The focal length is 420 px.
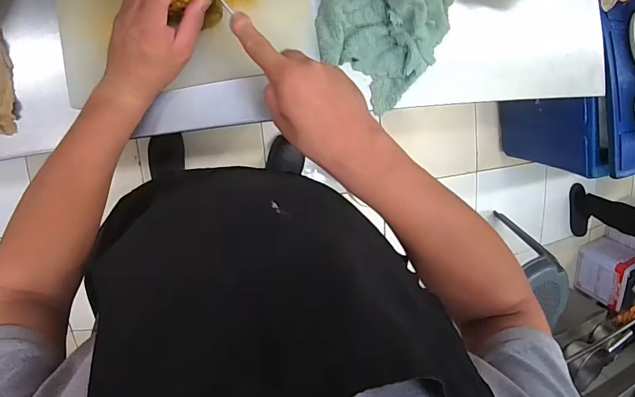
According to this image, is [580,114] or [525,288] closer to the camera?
[525,288]

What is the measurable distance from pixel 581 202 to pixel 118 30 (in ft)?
6.523

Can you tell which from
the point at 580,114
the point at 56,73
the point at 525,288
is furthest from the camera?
the point at 580,114

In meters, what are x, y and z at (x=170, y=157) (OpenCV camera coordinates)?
(-0.437, -0.121, 1.189)

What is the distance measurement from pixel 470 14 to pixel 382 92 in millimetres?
267

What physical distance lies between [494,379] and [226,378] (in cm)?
19.4

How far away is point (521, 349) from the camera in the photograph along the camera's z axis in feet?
0.961

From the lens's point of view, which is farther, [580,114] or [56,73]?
[580,114]

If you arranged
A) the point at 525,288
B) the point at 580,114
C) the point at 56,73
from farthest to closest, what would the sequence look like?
1. the point at 580,114
2. the point at 56,73
3. the point at 525,288

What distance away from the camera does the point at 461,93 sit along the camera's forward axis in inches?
23.97

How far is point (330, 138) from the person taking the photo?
0.347m

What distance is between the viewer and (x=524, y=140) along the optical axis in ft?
4.510

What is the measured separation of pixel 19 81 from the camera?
0.384m

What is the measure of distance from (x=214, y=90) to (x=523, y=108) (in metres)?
1.257

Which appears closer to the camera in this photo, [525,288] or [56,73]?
[525,288]

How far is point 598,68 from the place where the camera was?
579 millimetres

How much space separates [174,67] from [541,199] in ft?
5.689

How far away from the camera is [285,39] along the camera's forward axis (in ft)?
1.422

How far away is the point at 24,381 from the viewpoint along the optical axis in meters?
0.180

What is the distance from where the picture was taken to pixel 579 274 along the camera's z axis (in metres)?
1.890

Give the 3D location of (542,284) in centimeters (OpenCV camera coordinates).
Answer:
(76.7, 29.3, 124.3)

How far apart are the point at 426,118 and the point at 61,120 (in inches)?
51.26

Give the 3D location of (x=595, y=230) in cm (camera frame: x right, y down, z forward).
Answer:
(151.1, 19.0, 188.3)
